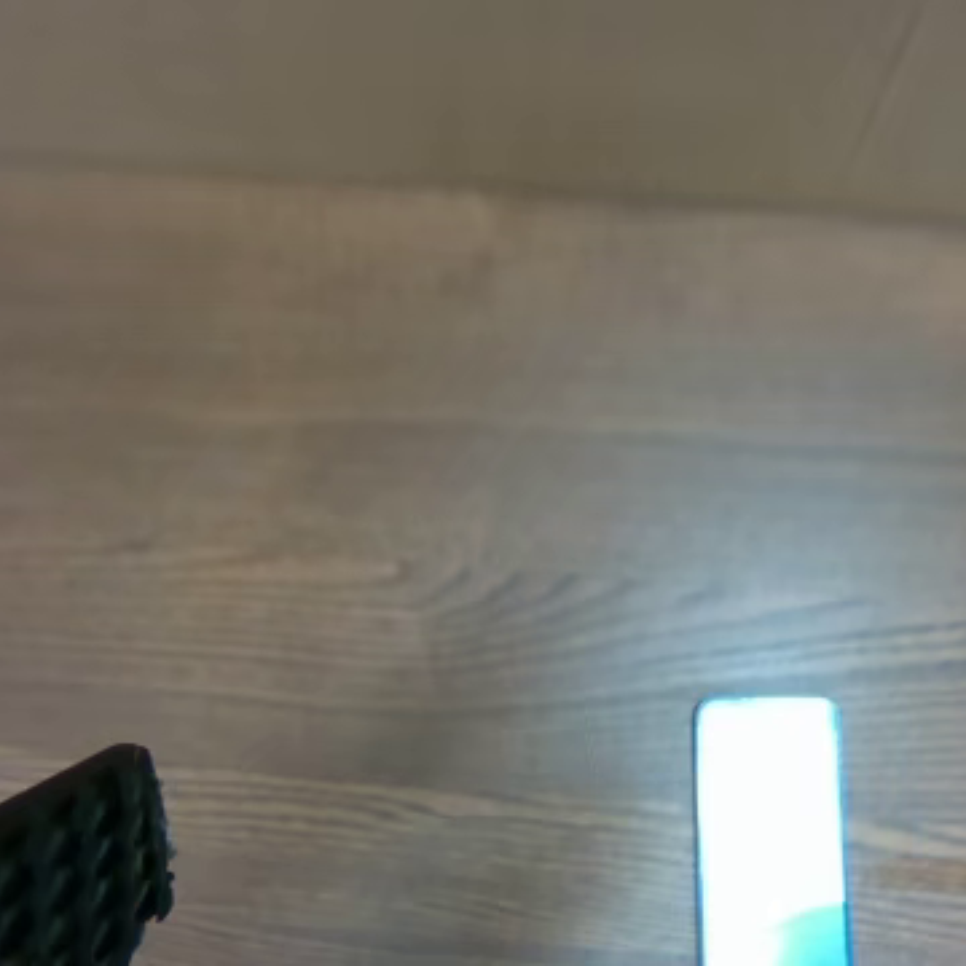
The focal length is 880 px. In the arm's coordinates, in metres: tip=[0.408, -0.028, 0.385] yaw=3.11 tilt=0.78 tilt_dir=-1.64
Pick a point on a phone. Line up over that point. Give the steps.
Phone: at (766, 739)
Where the gripper would land: (559, 780)
Gap right in the picture: about 0.111 m
Gap up in the picture: about 0.022 m
Picture right, in the arm's axes = (cos(yaw), sin(yaw)) = (cos(3.11), sin(3.11)) = (-1.000, 0.032)
Picture up, in the arm's axes = (-sin(yaw), cos(yaw)) = (-0.032, -1.000)
Move = gap right * picture right + gap up * picture up = 0.111 * (-1.000, 0.032) + 0.022 * (-0.032, -1.000) = (-0.112, -0.018) m
Target = tip + move = (0.408, -0.028) + (-0.112, -0.018) = (0.296, -0.046) m
Length of the move = sqrt((-0.112)^2 + (-0.018)^2) = 0.113 m
Lined up before the move (within 0.02 m)? 0.113 >= 0.02, so no
